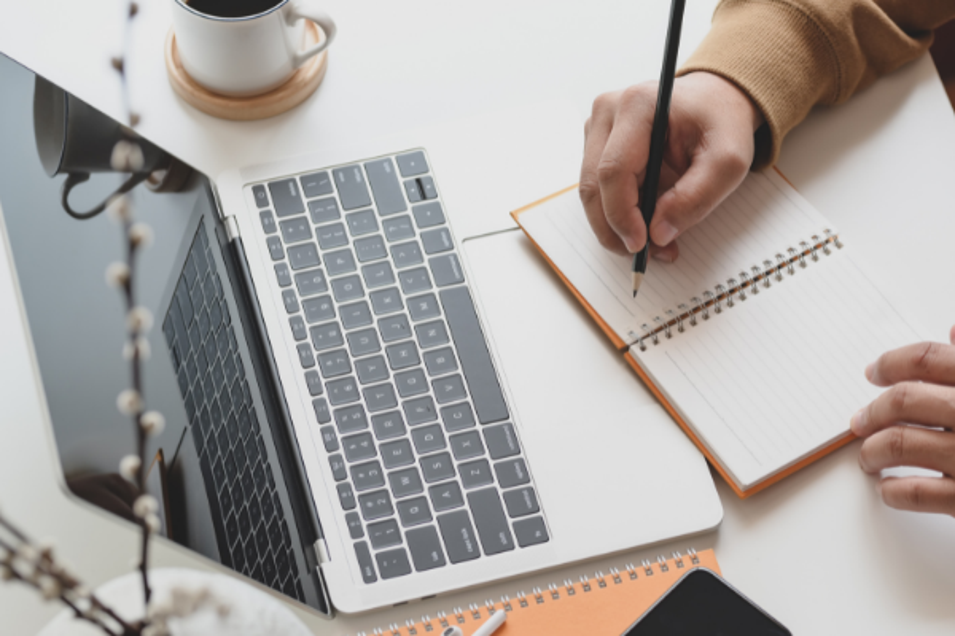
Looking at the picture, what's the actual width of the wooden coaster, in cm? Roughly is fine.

10

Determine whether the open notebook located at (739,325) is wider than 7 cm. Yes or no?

yes

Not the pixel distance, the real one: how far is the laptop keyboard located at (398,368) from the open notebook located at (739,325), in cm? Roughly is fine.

21

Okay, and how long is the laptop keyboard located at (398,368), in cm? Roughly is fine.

25

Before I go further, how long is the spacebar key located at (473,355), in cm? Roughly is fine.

8

